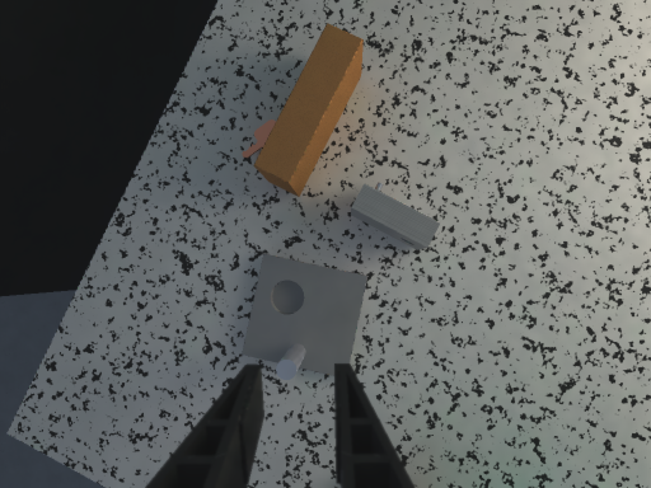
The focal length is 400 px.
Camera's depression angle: 85 deg
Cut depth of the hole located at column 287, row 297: 1 centimetre
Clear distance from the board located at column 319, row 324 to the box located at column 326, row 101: 6 centimetres
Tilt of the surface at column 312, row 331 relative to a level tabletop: 0 deg
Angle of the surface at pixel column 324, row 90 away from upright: 90 deg
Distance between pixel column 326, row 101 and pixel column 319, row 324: 20 centimetres
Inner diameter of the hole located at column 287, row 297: 3 centimetres
